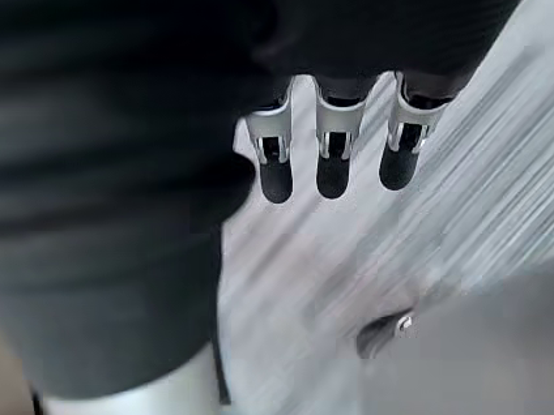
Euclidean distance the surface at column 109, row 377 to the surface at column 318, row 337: 0.549m
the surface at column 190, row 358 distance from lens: 0.080m
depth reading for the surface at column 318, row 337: 0.587m
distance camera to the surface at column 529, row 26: 0.534m
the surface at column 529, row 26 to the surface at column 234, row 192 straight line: 0.637m
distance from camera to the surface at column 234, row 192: 0.066m
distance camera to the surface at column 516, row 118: 0.524m
